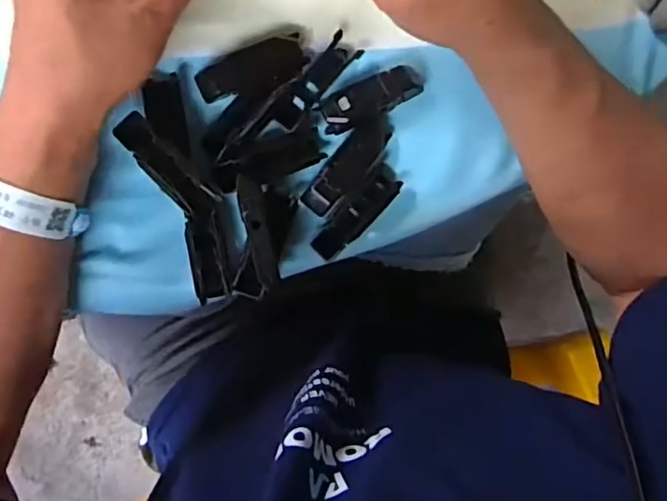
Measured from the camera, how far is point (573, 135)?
1.072ft

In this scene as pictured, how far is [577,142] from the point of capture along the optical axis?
1.076ft

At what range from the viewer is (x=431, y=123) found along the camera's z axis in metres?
0.38

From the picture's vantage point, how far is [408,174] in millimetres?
382

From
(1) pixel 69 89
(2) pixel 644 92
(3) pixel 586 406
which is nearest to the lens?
(1) pixel 69 89

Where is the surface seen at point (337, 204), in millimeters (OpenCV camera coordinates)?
(3, -28, 369)

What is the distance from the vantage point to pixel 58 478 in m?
1.18

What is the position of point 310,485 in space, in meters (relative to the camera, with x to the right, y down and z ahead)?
(-0.012, 0.125, 0.321)

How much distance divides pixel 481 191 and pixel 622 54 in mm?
129

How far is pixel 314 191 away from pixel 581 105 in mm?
154

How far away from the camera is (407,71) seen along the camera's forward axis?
1.217 ft

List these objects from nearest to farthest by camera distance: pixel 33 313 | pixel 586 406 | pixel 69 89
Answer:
1. pixel 69 89
2. pixel 33 313
3. pixel 586 406

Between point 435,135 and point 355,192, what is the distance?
0.211 ft

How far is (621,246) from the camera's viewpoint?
0.36 m

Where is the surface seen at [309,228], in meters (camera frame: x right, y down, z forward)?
(-0.015, -0.014, 0.377)

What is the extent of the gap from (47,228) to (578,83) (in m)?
0.28

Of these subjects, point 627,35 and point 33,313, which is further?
point 627,35

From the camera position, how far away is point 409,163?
382mm

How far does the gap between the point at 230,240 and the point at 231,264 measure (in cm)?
1.4

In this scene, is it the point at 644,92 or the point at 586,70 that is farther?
the point at 644,92

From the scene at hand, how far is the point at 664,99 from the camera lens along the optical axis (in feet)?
4.08

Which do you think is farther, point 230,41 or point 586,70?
point 230,41

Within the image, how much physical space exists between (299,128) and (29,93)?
146mm
